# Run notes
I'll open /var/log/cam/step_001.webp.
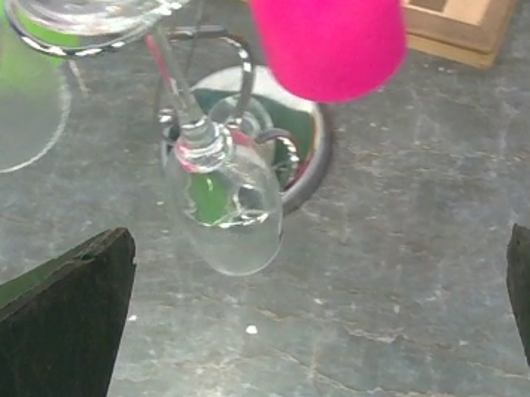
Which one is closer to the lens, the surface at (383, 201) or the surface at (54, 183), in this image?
The surface at (383, 201) is closer to the camera.

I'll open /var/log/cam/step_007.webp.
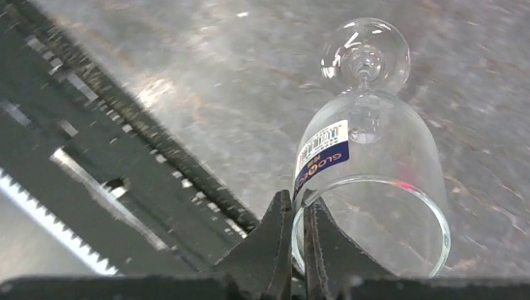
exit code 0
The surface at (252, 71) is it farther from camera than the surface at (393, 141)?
yes

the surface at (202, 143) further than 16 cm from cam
yes

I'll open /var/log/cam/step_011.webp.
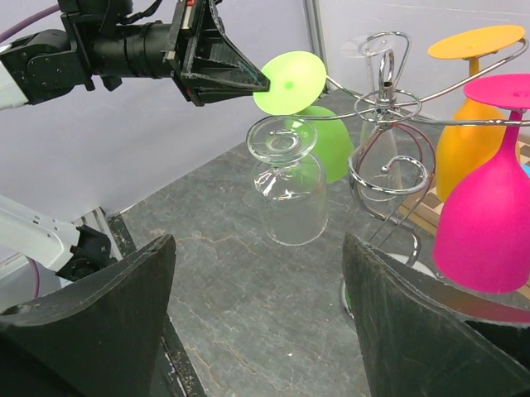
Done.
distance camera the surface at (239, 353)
Approximately 51.9 cm.

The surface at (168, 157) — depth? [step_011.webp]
Roughly 93.4 cm from the viewpoint.

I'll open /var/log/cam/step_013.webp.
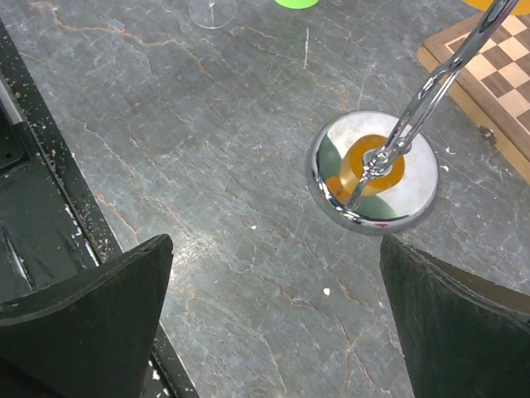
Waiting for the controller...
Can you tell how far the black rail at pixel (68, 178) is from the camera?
Estimated at 38.9 cm.

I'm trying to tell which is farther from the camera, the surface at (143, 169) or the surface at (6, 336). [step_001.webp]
My answer is the surface at (143, 169).

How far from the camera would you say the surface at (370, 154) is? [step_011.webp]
35.7 cm.

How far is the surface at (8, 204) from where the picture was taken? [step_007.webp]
Roughly 41.7 cm from the viewpoint.

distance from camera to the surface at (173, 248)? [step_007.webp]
Looks like 40.7 cm.

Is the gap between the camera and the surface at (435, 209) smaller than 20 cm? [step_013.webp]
no

